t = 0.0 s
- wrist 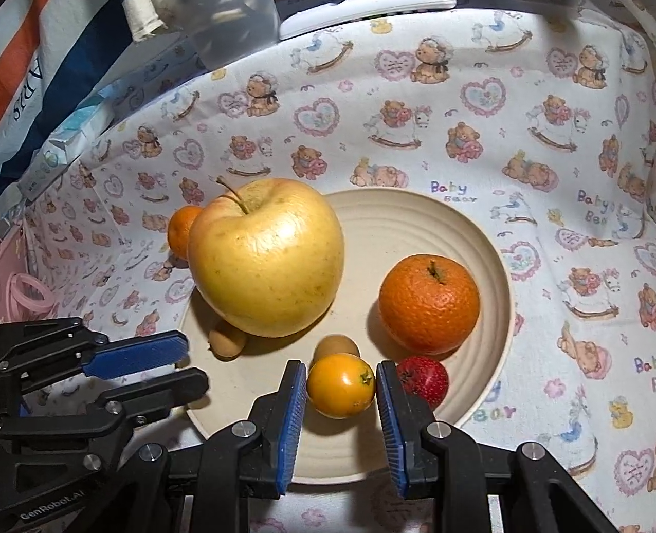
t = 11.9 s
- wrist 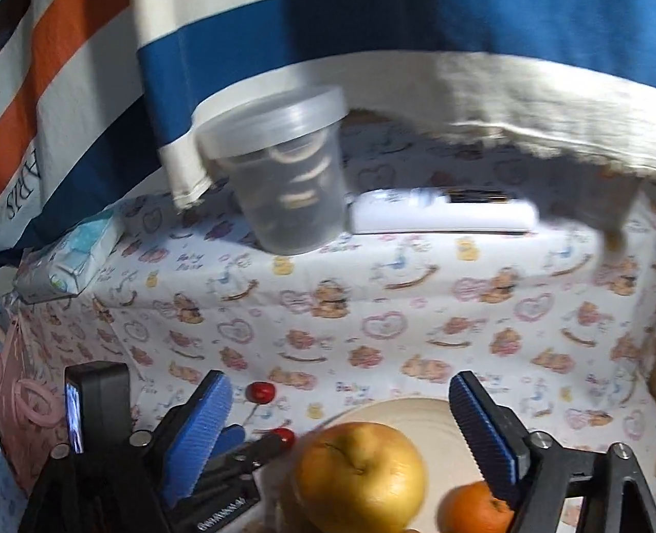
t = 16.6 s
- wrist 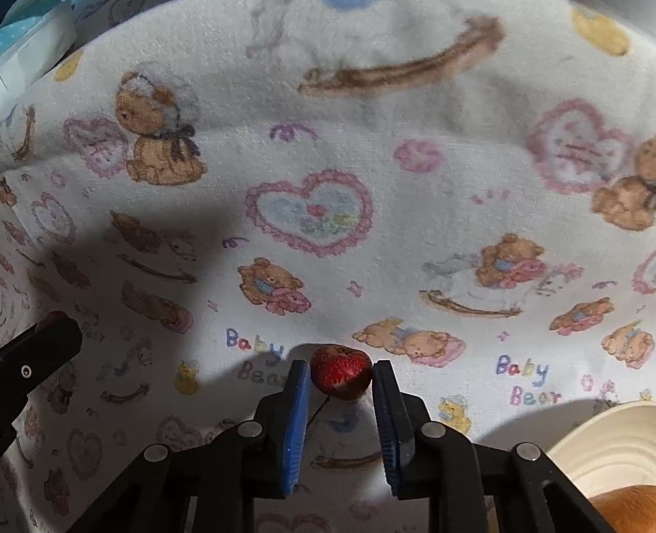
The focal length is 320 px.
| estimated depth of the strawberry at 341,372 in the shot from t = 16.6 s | 11.6cm |
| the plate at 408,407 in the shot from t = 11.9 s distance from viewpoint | 23.9cm |
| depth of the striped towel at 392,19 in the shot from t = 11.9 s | 14.3cm |
